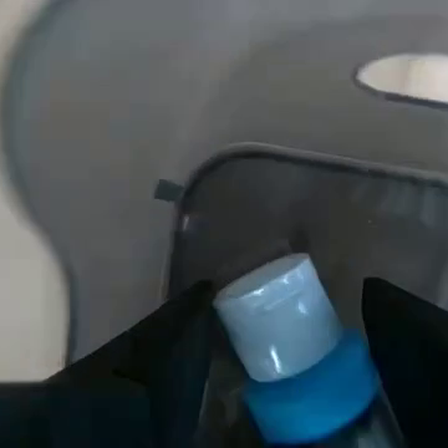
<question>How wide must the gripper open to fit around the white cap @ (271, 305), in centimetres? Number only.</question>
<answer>2.6</answer>
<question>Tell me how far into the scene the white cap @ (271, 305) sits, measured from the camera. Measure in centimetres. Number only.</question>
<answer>9.4</answer>
